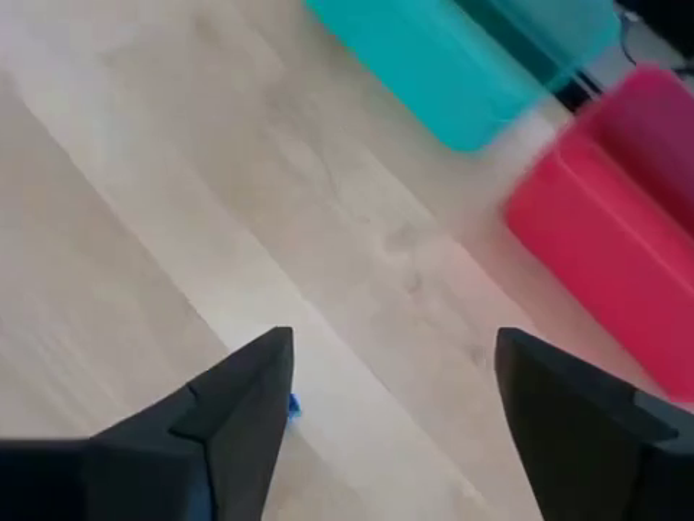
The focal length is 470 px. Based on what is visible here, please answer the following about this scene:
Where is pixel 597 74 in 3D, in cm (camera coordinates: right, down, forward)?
(17.2, -12.8, 32.0)

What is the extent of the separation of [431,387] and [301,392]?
6.7 cm

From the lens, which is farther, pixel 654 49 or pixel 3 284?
pixel 654 49

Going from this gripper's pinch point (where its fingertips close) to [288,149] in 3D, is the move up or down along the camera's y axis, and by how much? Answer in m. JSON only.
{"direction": "up", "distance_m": 0.084}

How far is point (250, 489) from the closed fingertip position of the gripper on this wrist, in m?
0.05

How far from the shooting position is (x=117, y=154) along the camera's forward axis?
0.818 feet

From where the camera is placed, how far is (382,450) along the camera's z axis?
0.22m

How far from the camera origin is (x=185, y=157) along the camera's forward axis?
0.26m

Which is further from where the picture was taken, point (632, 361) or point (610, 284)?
point (632, 361)

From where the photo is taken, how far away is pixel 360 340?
0.794 ft

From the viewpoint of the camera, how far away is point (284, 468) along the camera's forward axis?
0.21 meters

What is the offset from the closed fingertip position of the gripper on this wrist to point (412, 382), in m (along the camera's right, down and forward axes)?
(0.022, 0.043, 0.131)

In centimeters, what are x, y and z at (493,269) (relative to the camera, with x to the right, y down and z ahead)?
(8.7, 0.6, 27.9)

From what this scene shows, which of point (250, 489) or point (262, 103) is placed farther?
point (262, 103)

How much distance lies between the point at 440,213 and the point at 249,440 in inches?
9.01

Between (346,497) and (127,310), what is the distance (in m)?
0.13

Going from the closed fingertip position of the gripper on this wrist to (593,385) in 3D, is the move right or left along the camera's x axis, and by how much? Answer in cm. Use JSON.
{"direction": "right", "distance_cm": 2.8}

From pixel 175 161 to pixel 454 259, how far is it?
0.17 m

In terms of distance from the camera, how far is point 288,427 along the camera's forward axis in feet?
0.71

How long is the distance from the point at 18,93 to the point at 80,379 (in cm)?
15.8

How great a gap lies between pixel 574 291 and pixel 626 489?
0.24 m

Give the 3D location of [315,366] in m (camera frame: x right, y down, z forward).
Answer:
(-0.015, 0.052, 0.231)

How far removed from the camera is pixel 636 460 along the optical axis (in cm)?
6.0

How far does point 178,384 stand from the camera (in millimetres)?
213

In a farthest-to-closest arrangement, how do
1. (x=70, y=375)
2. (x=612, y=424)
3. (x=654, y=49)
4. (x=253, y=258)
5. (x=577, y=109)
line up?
1. (x=654, y=49)
2. (x=577, y=109)
3. (x=253, y=258)
4. (x=70, y=375)
5. (x=612, y=424)

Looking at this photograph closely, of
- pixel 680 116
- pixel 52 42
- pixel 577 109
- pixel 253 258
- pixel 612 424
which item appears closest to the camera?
pixel 612 424

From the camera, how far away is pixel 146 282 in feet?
0.75
